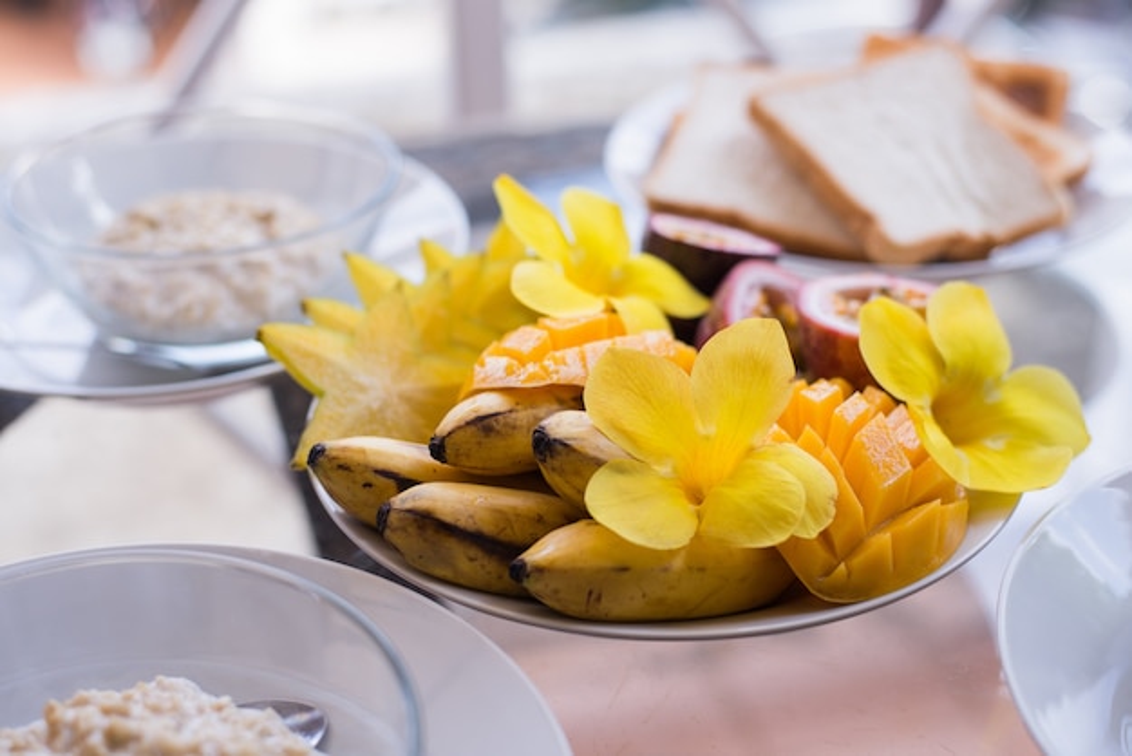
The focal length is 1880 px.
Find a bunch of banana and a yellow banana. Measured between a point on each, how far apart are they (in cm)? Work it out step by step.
Bunch of banana: at (532, 514), depth ≈ 61.0 cm
Yellow banana: at (648, 577), depth ≈ 58.5 cm
Difference across the image ≈ 4.1 cm
Depth difference = 61.0 − 58.5 = 2.5 cm
Total distance = √(difference across the image² + depth difference²) = √(4.1² + 2.5²) = 4.8 cm
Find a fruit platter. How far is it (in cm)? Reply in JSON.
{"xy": [662, 429], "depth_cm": 59.6}
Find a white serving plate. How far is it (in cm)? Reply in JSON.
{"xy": [680, 628], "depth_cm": 58.9}
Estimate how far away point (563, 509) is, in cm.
61.4
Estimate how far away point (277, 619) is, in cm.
56.3
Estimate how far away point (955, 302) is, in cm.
66.7
